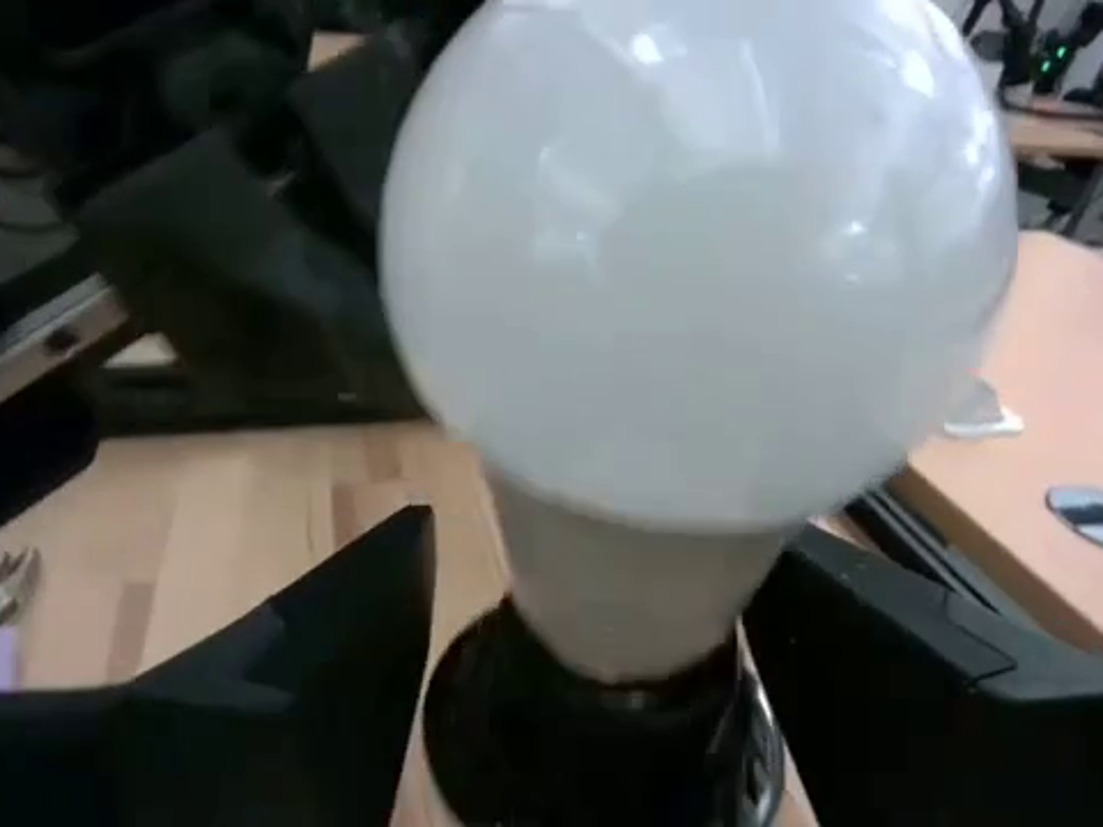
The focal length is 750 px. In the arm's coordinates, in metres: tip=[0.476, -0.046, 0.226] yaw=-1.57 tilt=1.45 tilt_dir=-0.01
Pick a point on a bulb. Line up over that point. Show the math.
Bulb: pixel (702, 194)
Where the gripper would land: below the picture
Gap right in the picture: about -0.003 m
Gap up in the picture: about -0.032 m (measured parallel to the ground, though from here the point appears above the landing spot)
Picture right, in the arm's axes = (cos(yaw), sin(yaw)) = (cos(-1.57), sin(-1.57)) = (0.001, -1.000)
Picture up, in the arm's axes = (-sin(yaw), cos(yaw)) = (1.000, 0.001)
Move = gap right * picture right + gap up * picture up = -0.003 * (0.001, -1.000) + (-0.032) * (1.000, 0.001) = (-0.032, 0.003) m
Target = tip + move = (0.476, -0.046) + (-0.032, 0.003) = (0.444, -0.043) m
Distance to move = sqrt((-0.032)^2 + 0.003^2) = 0.032 m
Lined up already (within 0.02 m)? 0.032 >= 0.02, so no
